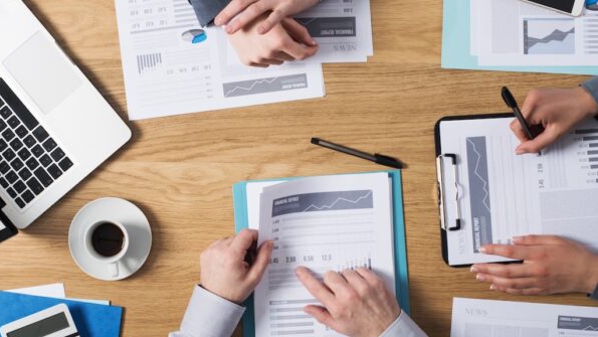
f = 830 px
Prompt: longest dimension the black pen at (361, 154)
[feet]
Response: 0.5 feet

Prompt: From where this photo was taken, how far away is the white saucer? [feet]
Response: 4.0 feet

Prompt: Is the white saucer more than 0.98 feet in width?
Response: No

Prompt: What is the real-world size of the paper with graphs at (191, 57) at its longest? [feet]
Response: 1.0 feet

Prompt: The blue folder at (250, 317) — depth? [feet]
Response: 4.0 feet

